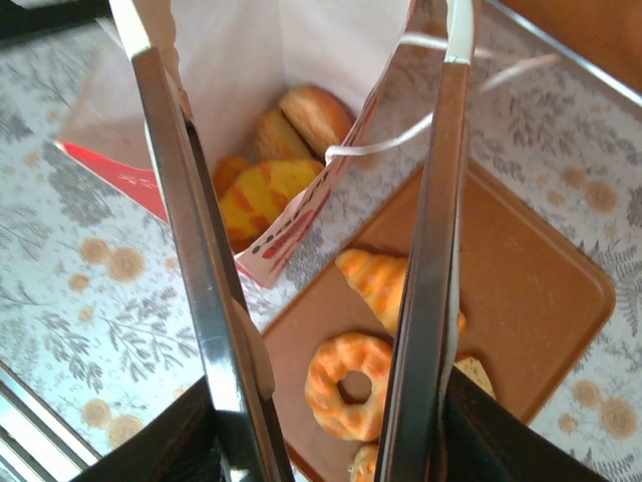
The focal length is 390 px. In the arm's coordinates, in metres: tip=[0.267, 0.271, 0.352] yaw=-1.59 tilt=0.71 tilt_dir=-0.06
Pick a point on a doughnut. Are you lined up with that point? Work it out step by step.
Doughnut: pixel (353, 351)
Where the gripper would land if lowered straight down: (318, 349)
Offset right in the image ≈ 0.036 m
Offset up in the image ≈ -0.003 m
Image right, in the arm's axes = (cos(yaw), sin(yaw)) = (cos(-1.59), sin(-1.59)) = (-0.019, -1.000)
Image up, in the arm's axes = (-sin(yaw), cos(yaw)) = (1.000, -0.019)
Move = offset right · image right + offset up · image up = 0.036 · (-0.019, -1.000) + (-0.003) · (1.000, -0.019) = (-0.004, -0.036) m
New position = tip + move = (0.267, 0.271) + (-0.004, -0.036) = (0.263, 0.235) m
Distance to move = √((-0.004)² + (-0.036)²) = 0.036 m
Lined up (within 0.02 m)? 0.036 ≥ 0.02, so no
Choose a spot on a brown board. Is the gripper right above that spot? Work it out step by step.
Brown board: pixel (536, 300)
Where the gripper would land if lowered straight down: (318, 349)
Offset right in the image ≈ 0.246 m
Offset up in the image ≈ 0.048 m
Image right, in the arm's axes = (cos(yaw), sin(yaw)) = (cos(-1.59), sin(-1.59)) = (-0.019, -1.000)
Image up, in the arm's axes = (-sin(yaw), cos(yaw)) = (1.000, -0.019)
Move = offset right · image right + offset up · image up = 0.246 · (-0.019, -1.000) + 0.048 · (1.000, -0.019) = (0.043, -0.247) m
New position = tip + move = (0.267, 0.271) + (0.043, -0.247) = (0.310, 0.024) m
Distance to move = √(0.043² + (-0.247)²) = 0.251 m
Lined up (within 0.02 m)? 0.251 ≥ 0.02, so no
